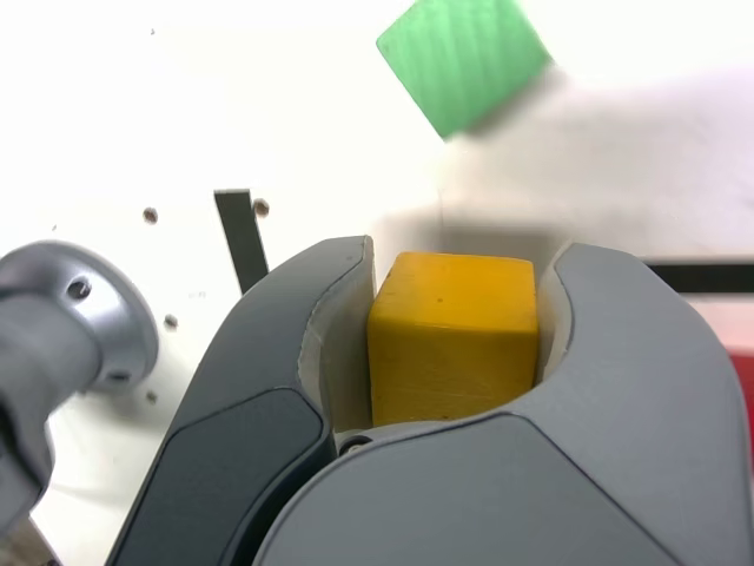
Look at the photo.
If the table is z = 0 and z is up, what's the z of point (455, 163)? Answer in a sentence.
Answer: Point (455, 163) is 0.0 in above the table.
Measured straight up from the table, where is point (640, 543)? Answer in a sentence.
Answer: Point (640, 543) is 6.5 in above the table.
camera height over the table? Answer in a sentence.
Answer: The lens's height over the table is 7.9 in.
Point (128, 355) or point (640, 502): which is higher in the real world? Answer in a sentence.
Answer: Of point (128, 355) and point (640, 502), point (640, 502) is higher.
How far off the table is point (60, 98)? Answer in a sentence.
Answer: Point (60, 98) is 0.0 in above the table.
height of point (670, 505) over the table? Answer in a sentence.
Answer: Measured up from the table, point (670, 505) is at 6.3 in.
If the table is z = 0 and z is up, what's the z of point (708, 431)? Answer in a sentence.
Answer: Relative to the table, the height of point (708, 431) is 5.9 in.
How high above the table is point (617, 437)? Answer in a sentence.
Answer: Measured up from the table, point (617, 437) is at 6.0 in.
